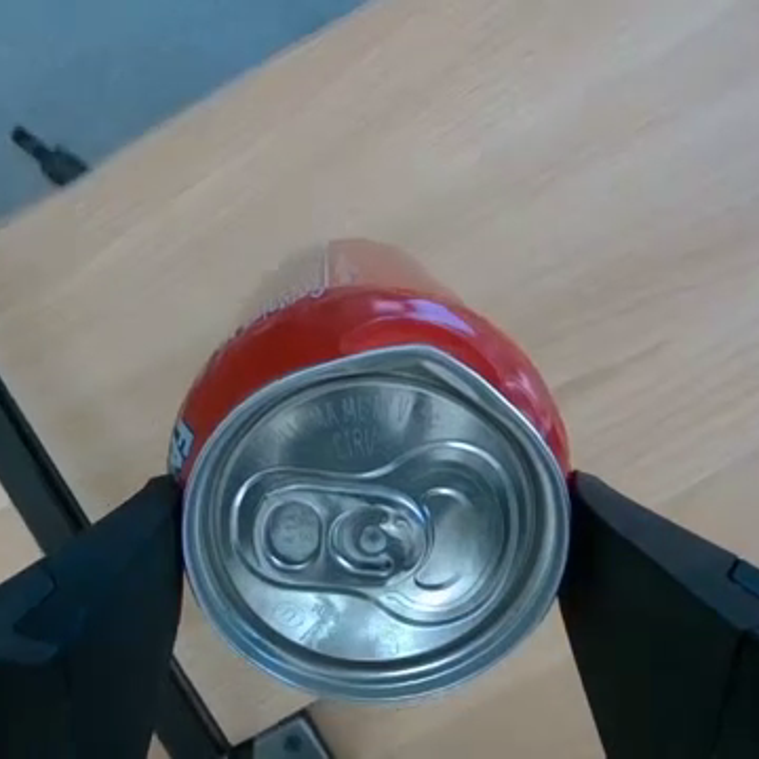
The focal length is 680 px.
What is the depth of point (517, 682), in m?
0.40
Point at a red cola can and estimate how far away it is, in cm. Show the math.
Pixel: (370, 443)
Edges: (209, 361), (535, 626)
Span in the image = sqrt((535 - 209)**2 + (626 - 361)**2) = 420 px
True span ~ 6.0 cm
Distance = focal length * true span / span in the image = 680 * 6.0 / 420 = 9.7 cm
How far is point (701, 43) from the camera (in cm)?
22.5
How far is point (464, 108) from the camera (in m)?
0.23
